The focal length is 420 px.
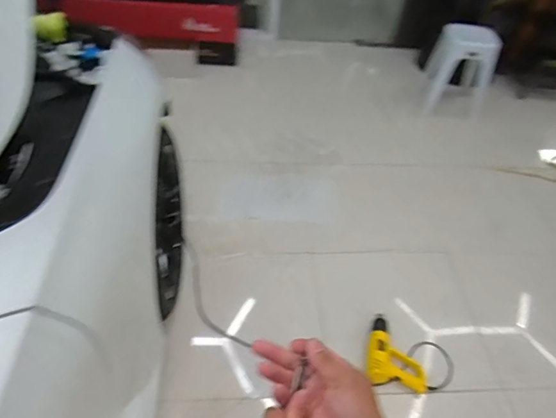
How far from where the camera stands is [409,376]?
141.0cm

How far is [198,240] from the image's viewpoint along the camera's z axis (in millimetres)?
1770

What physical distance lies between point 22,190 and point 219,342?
2.900 ft

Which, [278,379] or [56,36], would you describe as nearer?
[278,379]

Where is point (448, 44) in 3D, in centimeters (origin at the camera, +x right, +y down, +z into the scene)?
(104.8, -100.8, 257.1)

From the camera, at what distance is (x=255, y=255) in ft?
5.824

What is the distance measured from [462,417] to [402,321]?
0.395 m

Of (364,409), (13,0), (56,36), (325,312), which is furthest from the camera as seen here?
(325,312)

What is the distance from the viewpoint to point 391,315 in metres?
1.703

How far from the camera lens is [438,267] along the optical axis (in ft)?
6.393

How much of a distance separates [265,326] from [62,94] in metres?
1.098

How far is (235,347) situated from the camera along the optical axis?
1467mm

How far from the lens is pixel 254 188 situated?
2227 mm

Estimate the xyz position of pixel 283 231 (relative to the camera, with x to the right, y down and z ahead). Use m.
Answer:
(0.026, 0.107, 1.967)

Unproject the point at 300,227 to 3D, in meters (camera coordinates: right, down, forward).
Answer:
(0.104, 0.086, 1.978)

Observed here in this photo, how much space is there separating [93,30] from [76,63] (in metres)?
0.276

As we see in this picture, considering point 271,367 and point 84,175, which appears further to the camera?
point 84,175

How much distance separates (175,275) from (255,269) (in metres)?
0.343

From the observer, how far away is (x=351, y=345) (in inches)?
63.43

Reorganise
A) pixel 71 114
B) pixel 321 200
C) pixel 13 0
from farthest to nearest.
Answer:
pixel 321 200 > pixel 71 114 > pixel 13 0

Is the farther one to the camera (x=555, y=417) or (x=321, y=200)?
(x=321, y=200)

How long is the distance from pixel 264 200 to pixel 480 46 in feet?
5.096

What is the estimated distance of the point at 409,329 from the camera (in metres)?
1.660
